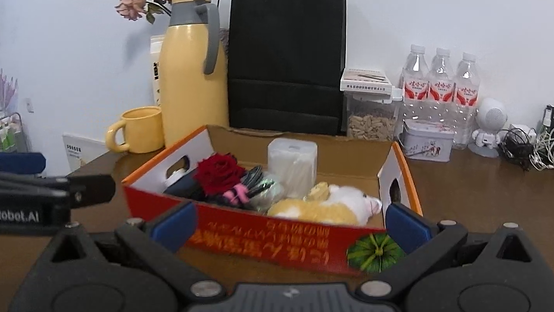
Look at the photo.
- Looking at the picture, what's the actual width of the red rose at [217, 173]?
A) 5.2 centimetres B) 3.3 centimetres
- A) 5.2 centimetres
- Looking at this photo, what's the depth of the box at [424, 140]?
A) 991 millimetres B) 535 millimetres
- B) 535 millimetres
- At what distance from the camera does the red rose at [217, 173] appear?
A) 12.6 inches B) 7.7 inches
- A) 12.6 inches
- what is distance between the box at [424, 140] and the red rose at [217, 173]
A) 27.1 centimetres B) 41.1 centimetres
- B) 41.1 centimetres
